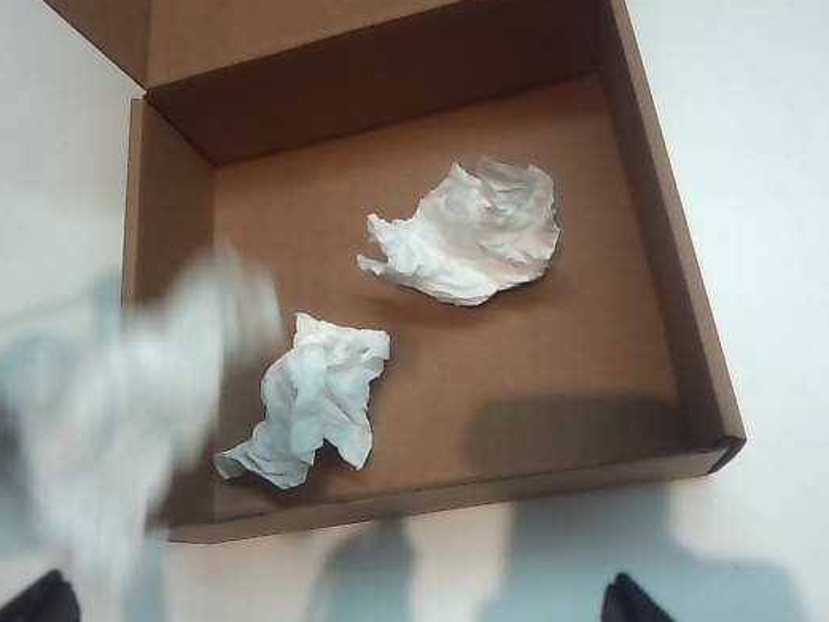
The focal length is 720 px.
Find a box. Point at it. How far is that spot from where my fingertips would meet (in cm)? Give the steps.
Where the fingertips would meet: pixel (340, 599), depth ≈ 9.6 cm
Box: pixel (320, 77), depth ≈ 30.8 cm
Ahead = object depth − fingertip depth = 30.8 − 9.6 = 21.2 cm
Right of the fingertips ≈ -2.8 cm
Down from the fingertips ≈ -13.9 cm
Distance = √(ahead² + right² + down²) = √(21.2² + (-2.8)² + (-13.9)²) = 25.5 cm
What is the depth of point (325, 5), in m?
0.29
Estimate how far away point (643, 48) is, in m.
0.33
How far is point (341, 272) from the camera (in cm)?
32.5
